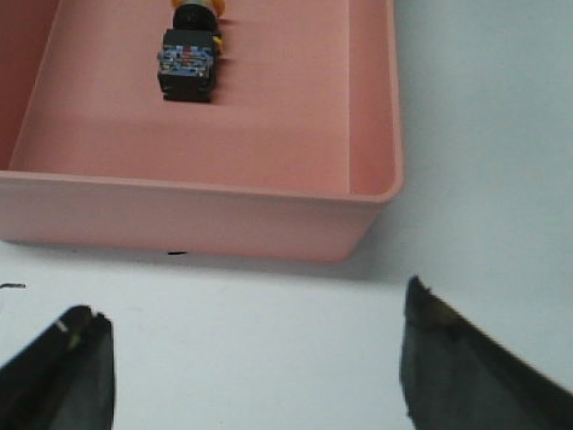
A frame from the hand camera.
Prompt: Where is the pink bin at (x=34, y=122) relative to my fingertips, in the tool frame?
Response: left by 0.142 metres, down by 0.031 metres, forward by 0.285 metres

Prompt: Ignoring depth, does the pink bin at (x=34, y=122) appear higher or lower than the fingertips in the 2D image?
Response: higher

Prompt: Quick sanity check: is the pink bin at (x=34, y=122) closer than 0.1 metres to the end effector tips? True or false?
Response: false

